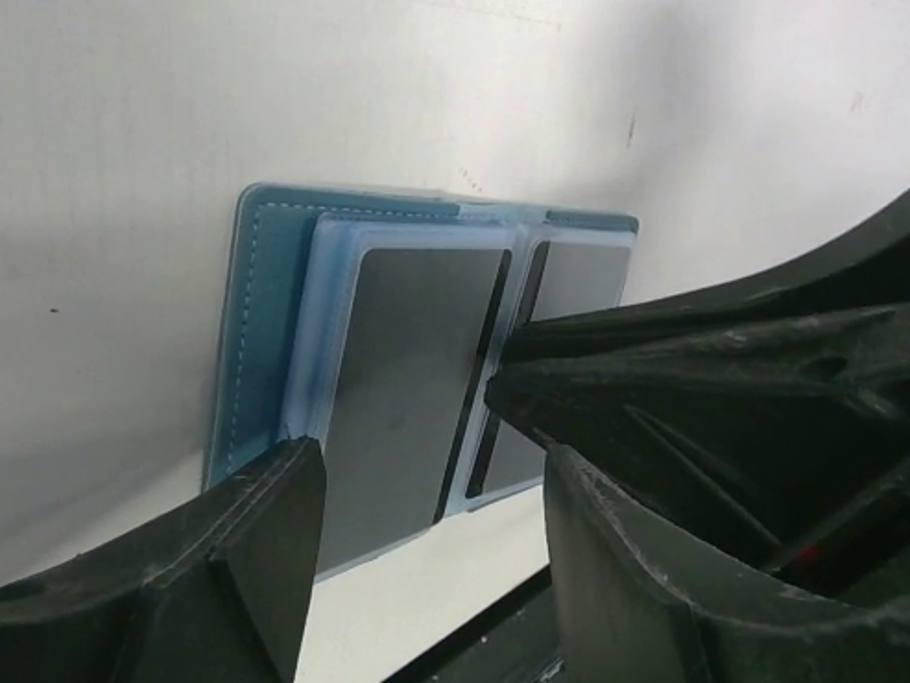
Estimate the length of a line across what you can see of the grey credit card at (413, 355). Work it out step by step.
True span: about 8.4 cm
Edge pixels: (368, 552), (438, 249)
Apparent span = sqrt((438 - 368)^2 + (552 - 249)^2) = 311 px
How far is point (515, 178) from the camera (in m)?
0.196
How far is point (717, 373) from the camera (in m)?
0.165
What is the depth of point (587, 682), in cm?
9.7
